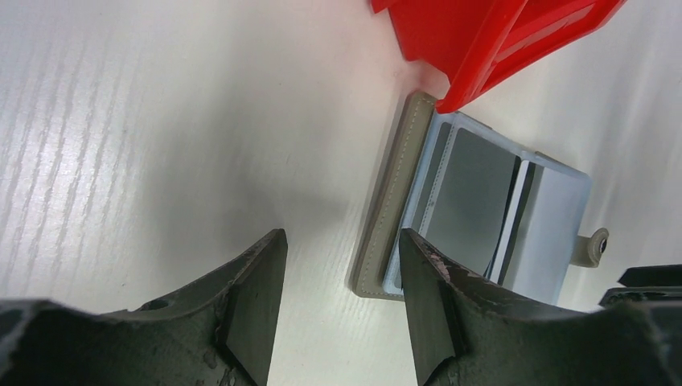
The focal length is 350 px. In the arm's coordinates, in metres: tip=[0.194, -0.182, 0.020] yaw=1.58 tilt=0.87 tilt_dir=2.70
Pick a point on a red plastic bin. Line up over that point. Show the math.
Red plastic bin: pixel (479, 38)
Where the gripper would land: (328, 231)
Error right in the picture ≈ 0.032 m
Error up in the picture ≈ 0.075 m
Picture right, in the arm's axes = (cos(yaw), sin(yaw)) = (cos(1.58), sin(1.58)) = (-0.009, 1.000)
Picture up, in the arm's axes = (-sin(yaw), cos(yaw)) = (-1.000, -0.009)
Move = error right × picture right + error up × picture up = 0.032 × (-0.009, 1.000) + 0.075 × (-1.000, -0.009) = (-0.075, 0.031) m
Target = tip + move = (0.194, -0.182) + (-0.075, 0.031) = (0.119, -0.151) m
Length of the move = √((-0.075)² + 0.031²) = 0.081 m
Lined up already (within 0.02 m)? 0.081 ≥ 0.02, so no
